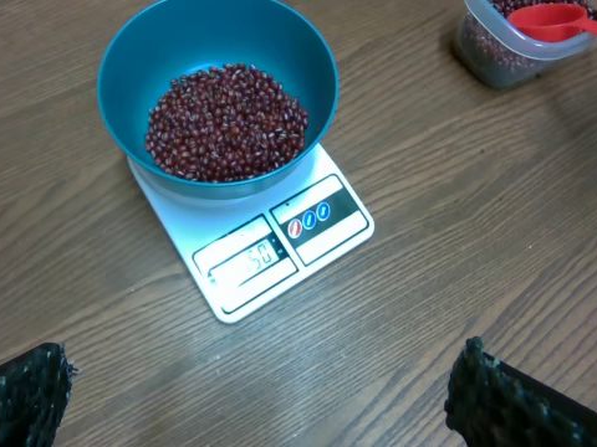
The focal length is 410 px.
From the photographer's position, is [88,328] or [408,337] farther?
[408,337]

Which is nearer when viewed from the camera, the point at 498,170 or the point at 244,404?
the point at 244,404

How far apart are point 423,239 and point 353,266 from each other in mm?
69

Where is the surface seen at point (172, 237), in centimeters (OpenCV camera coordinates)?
(-10.1, 1.1, 31.7)

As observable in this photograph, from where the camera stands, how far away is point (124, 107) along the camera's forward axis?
29.5 centimetres

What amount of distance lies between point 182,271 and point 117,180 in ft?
0.344

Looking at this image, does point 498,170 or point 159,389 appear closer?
point 159,389

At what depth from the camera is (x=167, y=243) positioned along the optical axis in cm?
33.6

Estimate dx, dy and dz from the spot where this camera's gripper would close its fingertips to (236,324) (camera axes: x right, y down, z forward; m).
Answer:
(-0.041, 0.047, 0.225)

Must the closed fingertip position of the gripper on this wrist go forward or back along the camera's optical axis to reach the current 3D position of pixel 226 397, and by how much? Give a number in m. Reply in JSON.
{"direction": "forward", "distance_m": 0.205}

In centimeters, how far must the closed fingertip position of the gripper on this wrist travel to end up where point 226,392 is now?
23.1

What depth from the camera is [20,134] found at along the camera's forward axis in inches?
14.07

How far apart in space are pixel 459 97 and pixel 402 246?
180 mm

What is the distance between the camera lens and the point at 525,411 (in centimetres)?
7.5

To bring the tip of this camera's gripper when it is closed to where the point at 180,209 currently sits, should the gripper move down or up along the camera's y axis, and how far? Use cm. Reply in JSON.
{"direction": "up", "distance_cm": 4.6}

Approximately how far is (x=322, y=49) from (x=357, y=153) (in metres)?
0.116

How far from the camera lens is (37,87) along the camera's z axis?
37.8cm

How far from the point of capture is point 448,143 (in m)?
0.405

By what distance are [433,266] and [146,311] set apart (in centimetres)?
24.4

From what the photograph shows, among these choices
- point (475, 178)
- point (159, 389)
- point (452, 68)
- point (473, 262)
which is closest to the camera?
point (159, 389)

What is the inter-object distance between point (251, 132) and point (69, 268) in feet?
0.616

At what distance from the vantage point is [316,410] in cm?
30.5

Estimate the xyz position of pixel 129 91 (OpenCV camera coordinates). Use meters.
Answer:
(-0.130, -0.102, 0.301)

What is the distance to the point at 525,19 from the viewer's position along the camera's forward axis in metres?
0.427

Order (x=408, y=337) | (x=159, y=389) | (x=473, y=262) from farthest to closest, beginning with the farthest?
(x=473, y=262), (x=408, y=337), (x=159, y=389)

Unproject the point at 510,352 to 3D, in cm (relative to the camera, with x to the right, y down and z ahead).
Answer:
(17.1, 10.4, 33.9)

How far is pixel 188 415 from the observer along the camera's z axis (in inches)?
11.50
